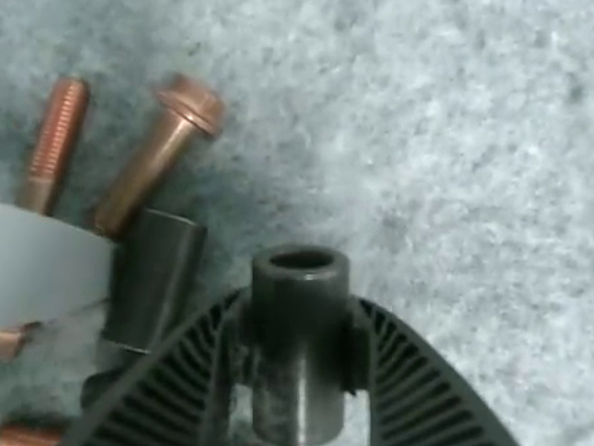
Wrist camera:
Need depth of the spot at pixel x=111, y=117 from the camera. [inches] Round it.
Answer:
About 7 inches.
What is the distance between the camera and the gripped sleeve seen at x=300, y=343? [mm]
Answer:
Looks like 114 millimetres.
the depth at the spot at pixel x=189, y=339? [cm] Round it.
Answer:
11 centimetres.
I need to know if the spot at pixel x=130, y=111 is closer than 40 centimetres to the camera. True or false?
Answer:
True.
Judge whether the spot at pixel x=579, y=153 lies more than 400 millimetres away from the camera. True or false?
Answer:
False.
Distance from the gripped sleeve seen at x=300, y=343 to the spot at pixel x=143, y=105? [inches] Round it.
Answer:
Around 3 inches, point to point.
